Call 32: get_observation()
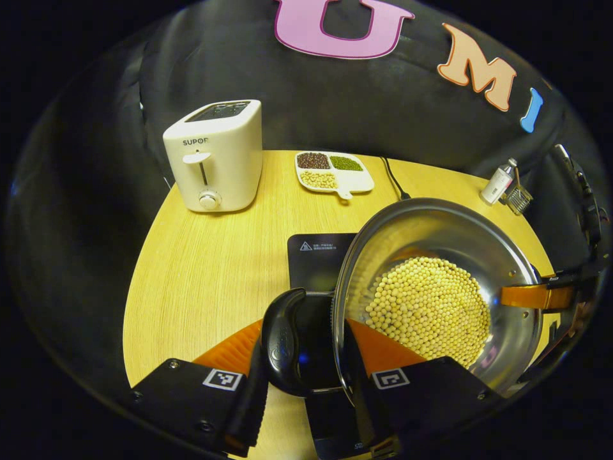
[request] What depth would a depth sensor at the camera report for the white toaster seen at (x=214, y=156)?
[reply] 0.207 m
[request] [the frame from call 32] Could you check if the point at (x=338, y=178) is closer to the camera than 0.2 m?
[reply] No
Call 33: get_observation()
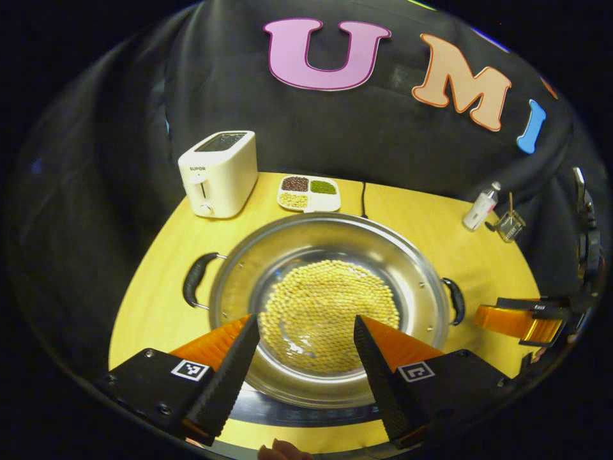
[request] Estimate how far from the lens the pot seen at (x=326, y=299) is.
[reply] 0.264 m
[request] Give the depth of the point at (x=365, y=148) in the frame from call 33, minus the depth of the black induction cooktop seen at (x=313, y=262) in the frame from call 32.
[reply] 0.291 m
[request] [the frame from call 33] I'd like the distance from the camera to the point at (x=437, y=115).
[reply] 0.372 m
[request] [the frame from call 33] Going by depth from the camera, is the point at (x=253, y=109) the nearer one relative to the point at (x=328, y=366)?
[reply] No
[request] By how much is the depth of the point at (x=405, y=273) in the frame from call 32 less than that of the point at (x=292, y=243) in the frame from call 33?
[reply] 0.085 m
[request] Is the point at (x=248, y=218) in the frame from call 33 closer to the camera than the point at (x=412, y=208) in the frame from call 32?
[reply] No
